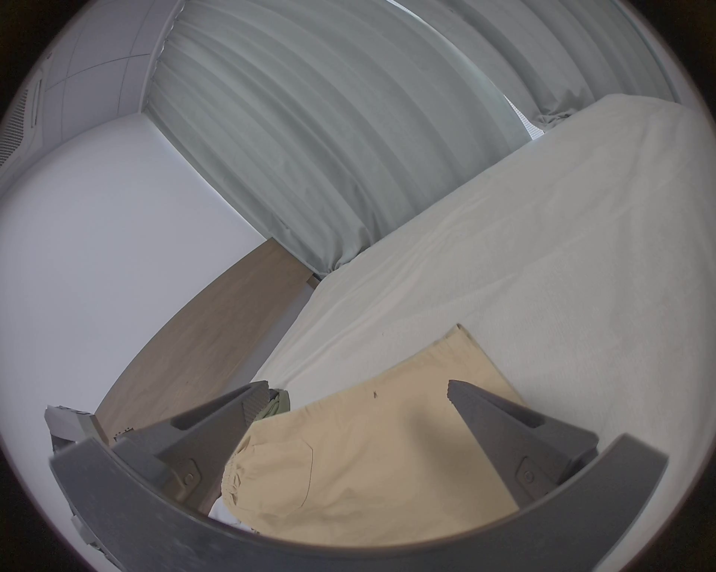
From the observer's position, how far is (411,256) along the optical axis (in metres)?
0.54

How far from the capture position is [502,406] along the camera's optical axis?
0.169ft

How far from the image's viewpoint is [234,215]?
1.19 m

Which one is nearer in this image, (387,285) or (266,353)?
(387,285)

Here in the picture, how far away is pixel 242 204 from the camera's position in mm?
1123

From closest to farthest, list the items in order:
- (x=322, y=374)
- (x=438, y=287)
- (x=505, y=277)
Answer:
(x=505, y=277)
(x=438, y=287)
(x=322, y=374)

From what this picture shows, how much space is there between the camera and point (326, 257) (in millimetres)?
1257

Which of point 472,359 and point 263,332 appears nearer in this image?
point 472,359

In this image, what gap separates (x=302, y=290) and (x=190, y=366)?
2.535ft

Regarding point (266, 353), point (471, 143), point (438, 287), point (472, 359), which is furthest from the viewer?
point (266, 353)

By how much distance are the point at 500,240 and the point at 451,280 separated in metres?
0.12

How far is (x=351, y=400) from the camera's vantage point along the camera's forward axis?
0.25 m

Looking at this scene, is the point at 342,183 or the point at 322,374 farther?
the point at 342,183

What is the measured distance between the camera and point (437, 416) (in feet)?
0.56

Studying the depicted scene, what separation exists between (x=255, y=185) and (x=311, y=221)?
1.463 ft

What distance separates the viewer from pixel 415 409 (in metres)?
0.20

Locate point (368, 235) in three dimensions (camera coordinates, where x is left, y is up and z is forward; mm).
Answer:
(-65, 288, 1055)

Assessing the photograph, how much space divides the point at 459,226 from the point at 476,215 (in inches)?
2.18

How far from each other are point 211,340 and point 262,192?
2.996 ft

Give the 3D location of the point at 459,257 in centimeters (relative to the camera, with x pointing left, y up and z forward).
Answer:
(-20.7, 6.0, 35.9)

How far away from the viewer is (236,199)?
1.11 m

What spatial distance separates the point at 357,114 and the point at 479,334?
95.8 cm

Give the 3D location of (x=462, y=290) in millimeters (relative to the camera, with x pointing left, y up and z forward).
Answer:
(-169, -6, 287)
